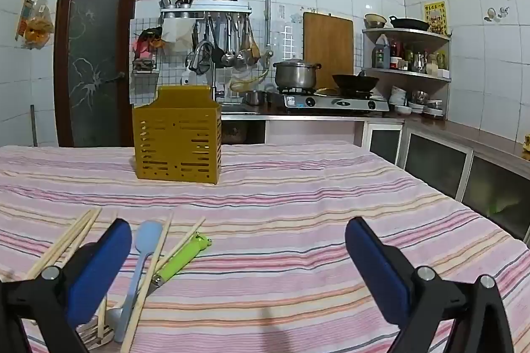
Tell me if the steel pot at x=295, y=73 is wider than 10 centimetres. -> yes
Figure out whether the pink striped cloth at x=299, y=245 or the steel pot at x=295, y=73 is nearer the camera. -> the pink striped cloth
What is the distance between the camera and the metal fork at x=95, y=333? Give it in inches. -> 5.3 inches
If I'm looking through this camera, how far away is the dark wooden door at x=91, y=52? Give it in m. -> 1.559 metres
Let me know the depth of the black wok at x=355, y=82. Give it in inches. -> 57.0 inches
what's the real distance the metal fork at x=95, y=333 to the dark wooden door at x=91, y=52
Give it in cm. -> 187.8 centimetres
